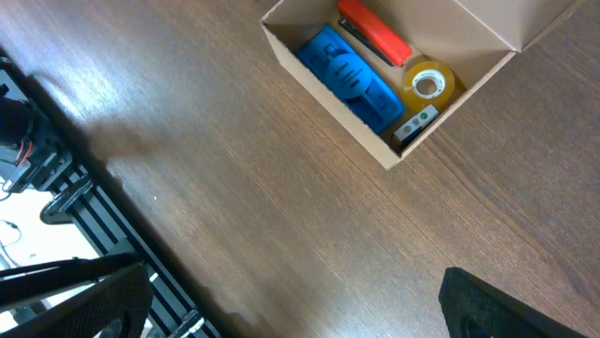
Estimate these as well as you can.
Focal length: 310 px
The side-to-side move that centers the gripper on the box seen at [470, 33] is 6.3 inches to the right.
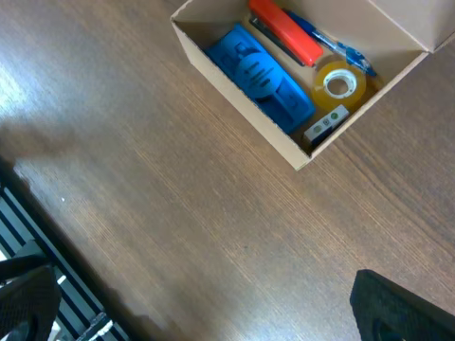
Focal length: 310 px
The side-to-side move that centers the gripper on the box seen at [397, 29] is 6.5 inches to the right.
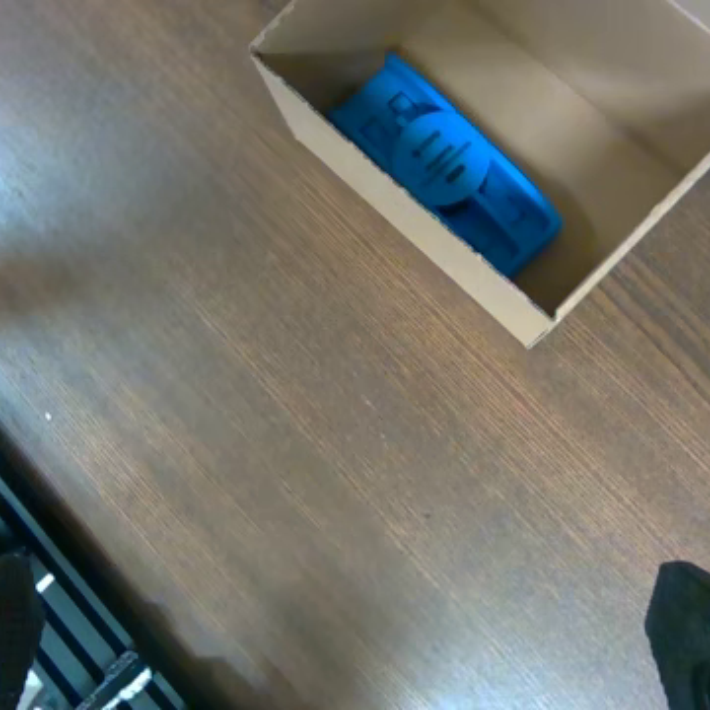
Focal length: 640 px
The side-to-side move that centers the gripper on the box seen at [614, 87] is 5.6 inches to the right.
